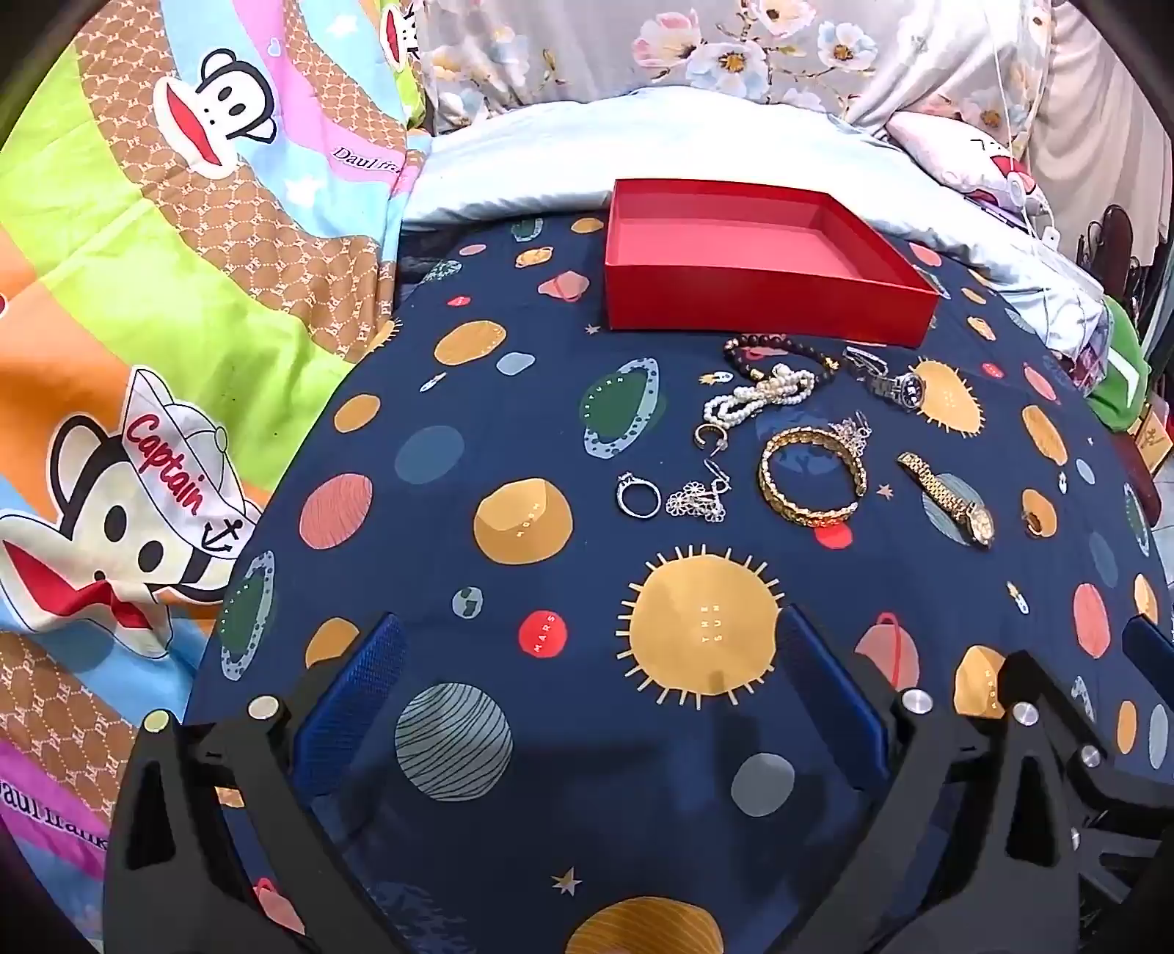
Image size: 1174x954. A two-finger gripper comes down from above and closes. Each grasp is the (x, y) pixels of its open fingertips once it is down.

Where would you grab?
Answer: [[792, 420], [823, 544]]

